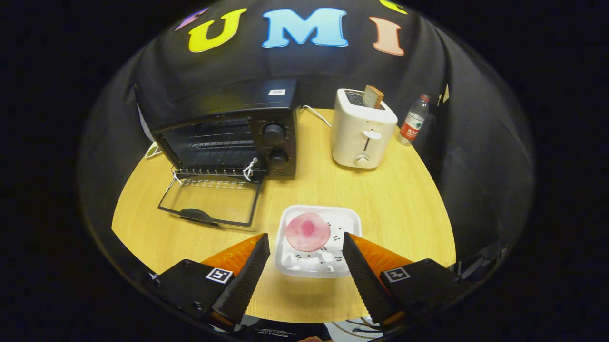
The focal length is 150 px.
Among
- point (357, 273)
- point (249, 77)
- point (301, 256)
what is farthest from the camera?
point (249, 77)

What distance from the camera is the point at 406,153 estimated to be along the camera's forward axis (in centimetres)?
43.2

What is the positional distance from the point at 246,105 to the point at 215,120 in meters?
0.06

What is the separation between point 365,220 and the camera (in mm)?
283

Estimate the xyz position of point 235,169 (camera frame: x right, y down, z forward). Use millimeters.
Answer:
(-162, -11, 310)

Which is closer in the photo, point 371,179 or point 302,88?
point 371,179

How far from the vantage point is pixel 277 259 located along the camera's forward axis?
0.721 ft

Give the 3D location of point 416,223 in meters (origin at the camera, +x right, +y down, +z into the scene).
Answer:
(0.246, 0.132, 0.267)

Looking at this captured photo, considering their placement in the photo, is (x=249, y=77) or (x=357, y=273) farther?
(x=249, y=77)

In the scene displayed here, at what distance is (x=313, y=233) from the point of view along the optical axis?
0.831ft

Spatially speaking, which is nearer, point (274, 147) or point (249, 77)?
point (274, 147)

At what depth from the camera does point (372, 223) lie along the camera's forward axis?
0.910 ft

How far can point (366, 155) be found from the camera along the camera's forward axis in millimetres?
325

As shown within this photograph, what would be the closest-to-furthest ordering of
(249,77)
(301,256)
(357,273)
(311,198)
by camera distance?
(357,273) < (301,256) < (311,198) < (249,77)

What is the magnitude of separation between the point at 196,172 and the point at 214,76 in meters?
0.52

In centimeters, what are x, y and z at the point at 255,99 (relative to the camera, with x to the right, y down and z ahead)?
(-9.4, -15.0, 22.7)

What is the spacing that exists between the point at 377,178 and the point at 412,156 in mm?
198

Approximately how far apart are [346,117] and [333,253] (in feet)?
0.96

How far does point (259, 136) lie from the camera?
24.5 cm

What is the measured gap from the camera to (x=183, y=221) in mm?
254

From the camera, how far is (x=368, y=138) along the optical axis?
0.29 m

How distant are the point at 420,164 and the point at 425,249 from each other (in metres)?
0.31

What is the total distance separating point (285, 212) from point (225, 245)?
147 millimetres
